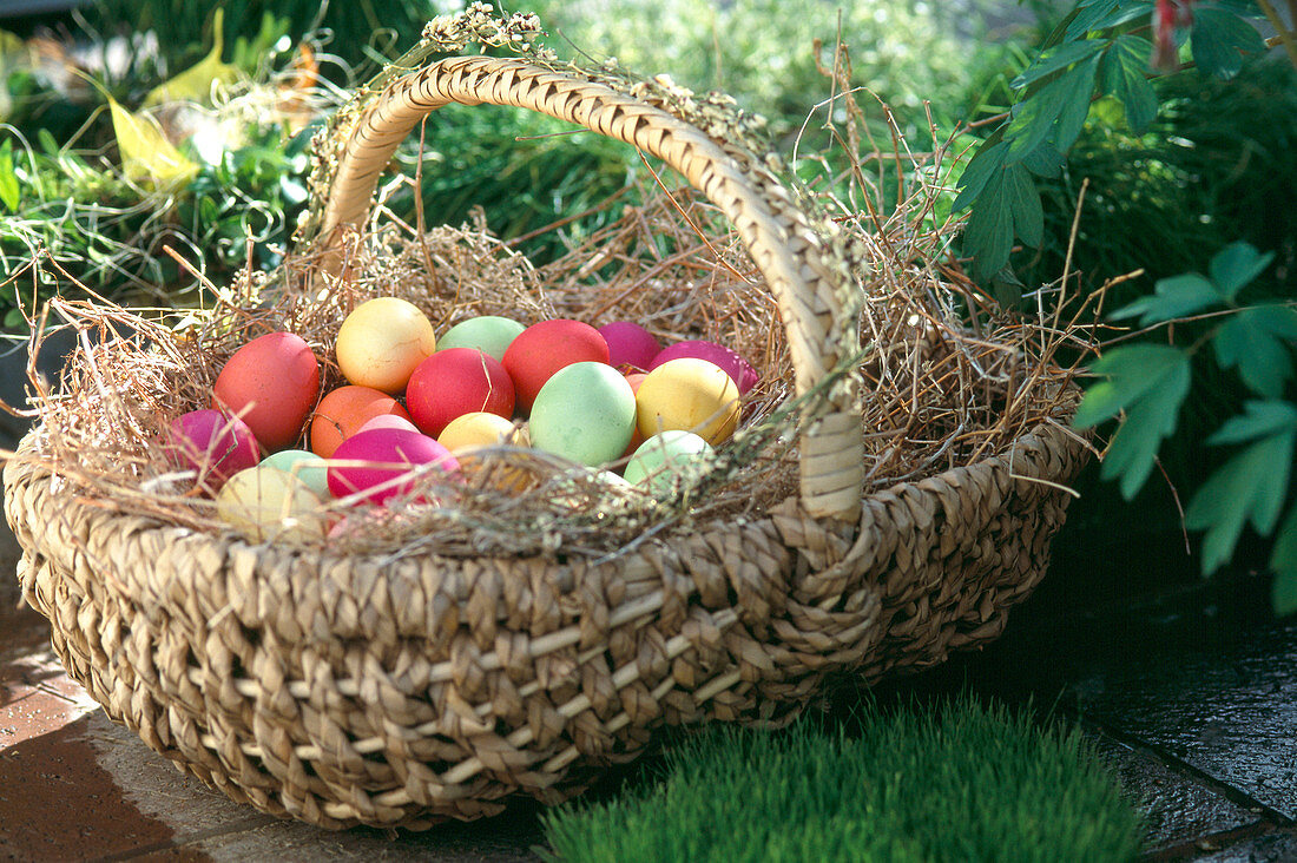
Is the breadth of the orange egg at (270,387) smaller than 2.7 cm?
no
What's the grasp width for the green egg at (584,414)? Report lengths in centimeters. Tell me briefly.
Close to 4.9 cm.
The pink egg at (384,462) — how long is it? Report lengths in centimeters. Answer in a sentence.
My estimate is 5.4 cm.
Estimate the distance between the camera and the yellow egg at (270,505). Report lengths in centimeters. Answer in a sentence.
I'd estimate 66.3 cm.
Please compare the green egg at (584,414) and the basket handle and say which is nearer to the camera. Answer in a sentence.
It's the basket handle.
